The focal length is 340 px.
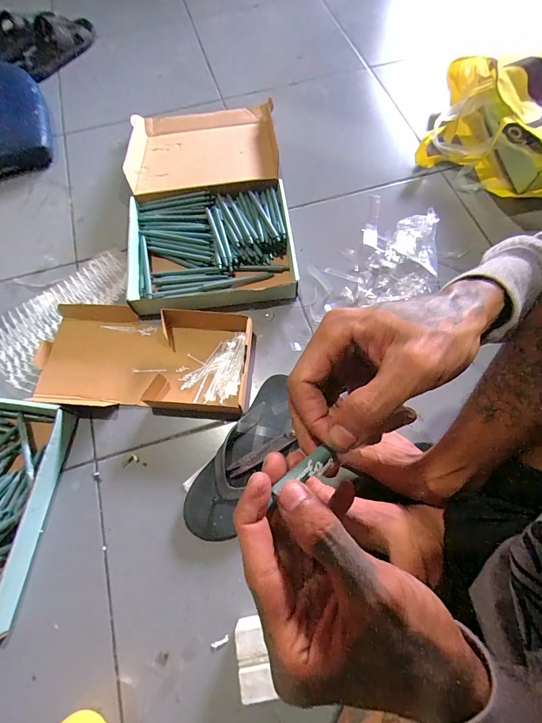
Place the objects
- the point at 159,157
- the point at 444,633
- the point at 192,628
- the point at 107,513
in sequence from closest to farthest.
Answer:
the point at 444,633, the point at 192,628, the point at 107,513, the point at 159,157

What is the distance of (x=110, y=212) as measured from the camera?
0.708 m

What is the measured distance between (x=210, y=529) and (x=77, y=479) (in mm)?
223

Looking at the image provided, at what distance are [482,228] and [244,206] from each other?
18.82 inches

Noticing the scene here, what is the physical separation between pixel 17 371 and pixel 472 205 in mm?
925

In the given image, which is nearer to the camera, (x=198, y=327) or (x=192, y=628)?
(x=192, y=628)

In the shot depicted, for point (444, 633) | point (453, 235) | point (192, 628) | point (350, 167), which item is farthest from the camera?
point (350, 167)

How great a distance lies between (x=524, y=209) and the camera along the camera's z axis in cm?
66.3

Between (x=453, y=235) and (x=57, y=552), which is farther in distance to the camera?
(x=453, y=235)

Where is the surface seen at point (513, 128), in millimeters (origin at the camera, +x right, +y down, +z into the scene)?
(459, -441, 638)

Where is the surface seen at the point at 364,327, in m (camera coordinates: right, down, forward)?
(0.055, -0.020, 0.196)

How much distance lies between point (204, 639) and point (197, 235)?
65.3 centimetres

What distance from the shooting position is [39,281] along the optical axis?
0.646 meters

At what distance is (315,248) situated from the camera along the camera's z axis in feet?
2.207

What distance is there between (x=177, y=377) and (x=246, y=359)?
5.19 inches

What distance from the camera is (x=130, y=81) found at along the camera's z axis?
1.166 meters

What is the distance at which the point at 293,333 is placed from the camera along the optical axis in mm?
606

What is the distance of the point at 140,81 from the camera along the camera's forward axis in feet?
3.803

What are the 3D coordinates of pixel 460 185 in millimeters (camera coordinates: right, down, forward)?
(396, -367, 704)

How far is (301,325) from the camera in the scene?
613 mm

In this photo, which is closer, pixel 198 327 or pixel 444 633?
pixel 444 633

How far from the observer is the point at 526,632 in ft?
0.905

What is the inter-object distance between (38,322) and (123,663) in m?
0.551
